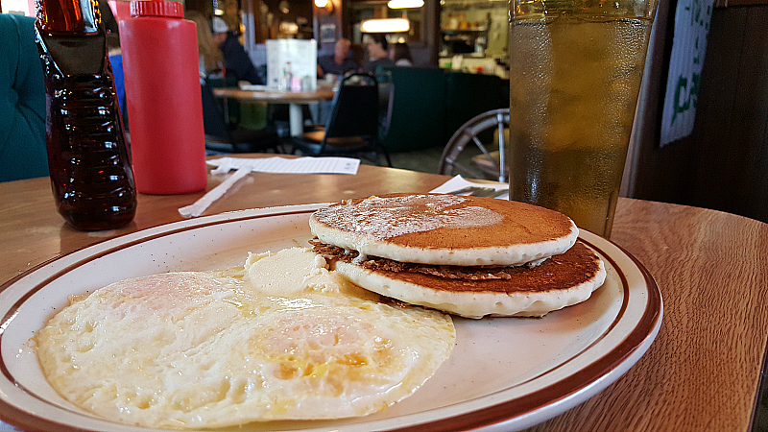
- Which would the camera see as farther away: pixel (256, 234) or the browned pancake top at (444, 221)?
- pixel (256, 234)
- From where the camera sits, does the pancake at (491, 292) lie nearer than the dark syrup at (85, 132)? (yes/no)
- yes
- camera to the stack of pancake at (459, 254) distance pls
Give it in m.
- 0.261 metres
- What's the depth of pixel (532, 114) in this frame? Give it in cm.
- 36.5 centimetres
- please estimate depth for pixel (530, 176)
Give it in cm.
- 37.2 centimetres
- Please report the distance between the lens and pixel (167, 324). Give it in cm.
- 24.1 centimetres
